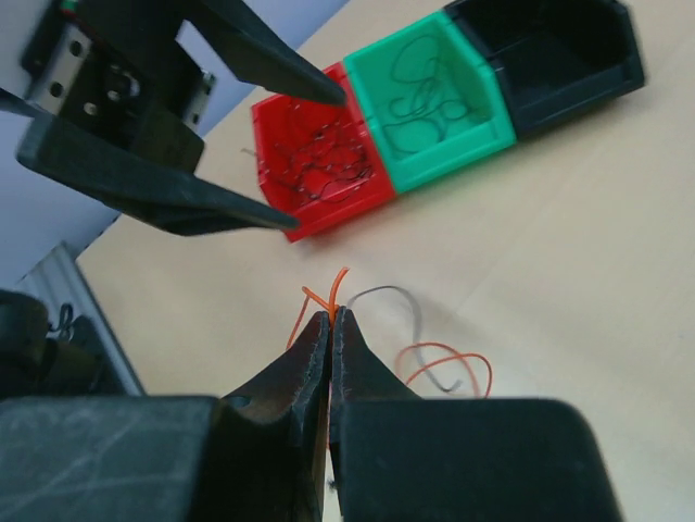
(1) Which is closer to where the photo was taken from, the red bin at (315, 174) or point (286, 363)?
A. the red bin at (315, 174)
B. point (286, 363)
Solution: B
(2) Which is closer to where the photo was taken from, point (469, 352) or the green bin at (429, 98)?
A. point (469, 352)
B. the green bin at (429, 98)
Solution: A
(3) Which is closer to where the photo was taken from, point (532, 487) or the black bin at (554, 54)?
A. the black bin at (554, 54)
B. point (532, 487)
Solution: B
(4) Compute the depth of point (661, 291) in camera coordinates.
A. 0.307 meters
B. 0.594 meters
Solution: A
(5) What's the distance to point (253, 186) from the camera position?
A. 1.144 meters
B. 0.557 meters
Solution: B
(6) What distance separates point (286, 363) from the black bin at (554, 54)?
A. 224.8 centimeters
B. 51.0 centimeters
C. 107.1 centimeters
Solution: B
